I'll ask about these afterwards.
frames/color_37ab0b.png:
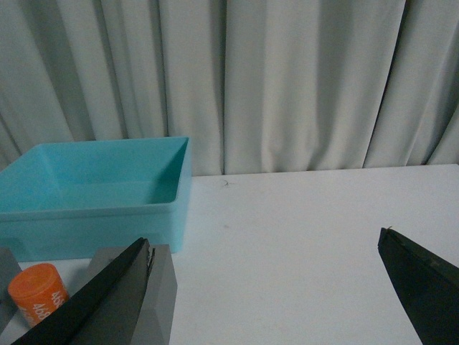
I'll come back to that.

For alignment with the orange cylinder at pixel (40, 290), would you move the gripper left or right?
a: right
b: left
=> b: left
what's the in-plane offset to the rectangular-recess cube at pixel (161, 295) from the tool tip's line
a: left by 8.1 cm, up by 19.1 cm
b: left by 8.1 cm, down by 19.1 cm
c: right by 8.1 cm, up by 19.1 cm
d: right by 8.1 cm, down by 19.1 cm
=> b: left by 8.1 cm, down by 19.1 cm
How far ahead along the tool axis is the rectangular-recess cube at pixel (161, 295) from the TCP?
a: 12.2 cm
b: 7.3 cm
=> a: 12.2 cm
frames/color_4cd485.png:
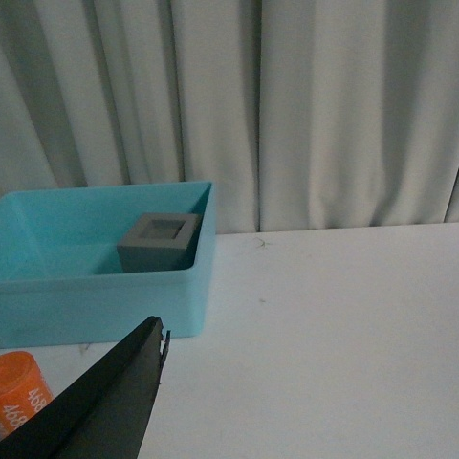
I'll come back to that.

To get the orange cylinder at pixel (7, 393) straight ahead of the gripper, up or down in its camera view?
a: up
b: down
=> b: down
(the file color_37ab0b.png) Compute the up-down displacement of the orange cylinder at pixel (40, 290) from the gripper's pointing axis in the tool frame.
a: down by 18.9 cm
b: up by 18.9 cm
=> a: down by 18.9 cm
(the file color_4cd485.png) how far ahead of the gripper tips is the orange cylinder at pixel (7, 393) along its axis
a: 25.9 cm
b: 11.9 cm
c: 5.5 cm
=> b: 11.9 cm
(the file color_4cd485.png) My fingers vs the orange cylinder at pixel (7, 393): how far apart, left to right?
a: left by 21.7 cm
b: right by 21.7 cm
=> a: left by 21.7 cm
